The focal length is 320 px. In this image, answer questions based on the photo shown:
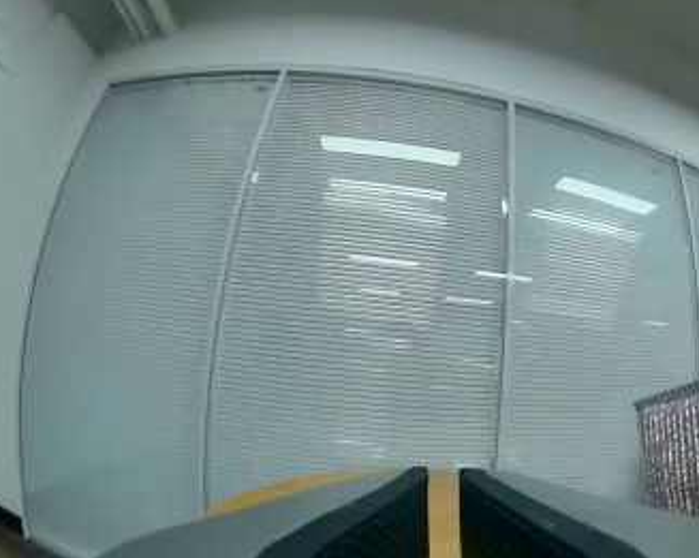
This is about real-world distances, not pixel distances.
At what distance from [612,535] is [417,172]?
1.284 metres

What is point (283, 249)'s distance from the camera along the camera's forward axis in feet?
3.885

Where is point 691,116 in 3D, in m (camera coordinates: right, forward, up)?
(1.980, 1.180, 1.111)

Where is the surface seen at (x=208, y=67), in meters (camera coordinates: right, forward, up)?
(-0.705, 1.424, 0.998)

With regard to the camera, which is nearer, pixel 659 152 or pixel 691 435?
pixel 691 435

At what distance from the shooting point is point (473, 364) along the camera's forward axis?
101.6cm

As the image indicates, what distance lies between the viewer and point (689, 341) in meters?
0.905

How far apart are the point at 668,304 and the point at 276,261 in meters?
1.643

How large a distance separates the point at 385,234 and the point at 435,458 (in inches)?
31.81

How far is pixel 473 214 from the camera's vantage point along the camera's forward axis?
115.2 cm

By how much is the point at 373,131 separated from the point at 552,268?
904 millimetres

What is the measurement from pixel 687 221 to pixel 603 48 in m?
1.165

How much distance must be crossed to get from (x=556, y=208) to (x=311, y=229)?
38.44 inches

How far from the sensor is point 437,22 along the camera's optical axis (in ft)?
4.637

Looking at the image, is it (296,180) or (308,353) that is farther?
(296,180)

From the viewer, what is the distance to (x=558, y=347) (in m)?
0.990

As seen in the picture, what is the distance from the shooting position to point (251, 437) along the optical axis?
40.81 inches

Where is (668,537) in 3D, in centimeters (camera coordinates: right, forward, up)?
(6.4, 3.3, -5.5)

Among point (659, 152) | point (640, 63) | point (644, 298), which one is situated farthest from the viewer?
point (640, 63)

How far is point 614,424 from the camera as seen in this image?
0.880 meters

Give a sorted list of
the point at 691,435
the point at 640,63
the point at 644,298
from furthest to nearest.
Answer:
the point at 640,63, the point at 644,298, the point at 691,435

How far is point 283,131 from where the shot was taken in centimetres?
131.4

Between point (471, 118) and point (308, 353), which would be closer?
point (308, 353)
